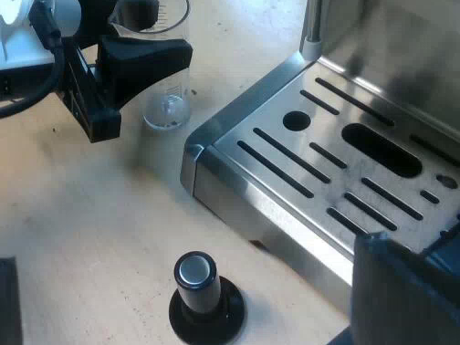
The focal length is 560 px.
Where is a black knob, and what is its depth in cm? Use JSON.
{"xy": [200, 293], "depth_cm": 31.8}
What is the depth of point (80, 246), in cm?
42.0
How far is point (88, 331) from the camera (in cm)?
37.9
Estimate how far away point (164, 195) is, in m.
0.435
